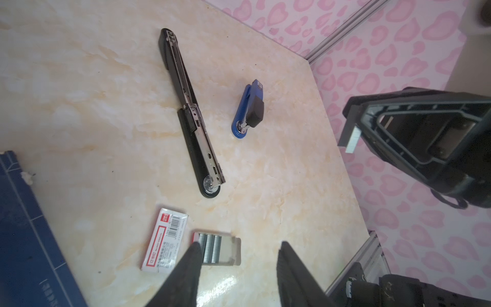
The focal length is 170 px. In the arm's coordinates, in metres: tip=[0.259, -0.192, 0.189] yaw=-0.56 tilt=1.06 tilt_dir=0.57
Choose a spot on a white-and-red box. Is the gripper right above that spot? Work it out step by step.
White-and-red box: at (161, 257)
Spot straight below the gripper: (156, 245)
Error right in the image ~ 0.007 m
Error up in the image ~ -0.012 m
Image right, in the arm's axes = (cos(yaw), sin(yaw)) = (cos(-0.56), sin(-0.56)) = (0.847, -0.531)
Image up, in the arm's axes = (-sin(yaw), cos(yaw)) = (0.531, 0.847)
Move = error right * image right + error up * image up = 0.007 * (0.847, -0.531) + (-0.012) * (0.531, 0.847) = (0.000, -0.014) m
Goal = tip + move = (0.259, -0.192) + (0.000, -0.014) = (0.259, -0.206) m
Length of the move = sqrt(0.000**2 + (-0.014)**2) = 0.014 m
Lined up (within 0.02 m)? 0.014 < 0.02, so yes
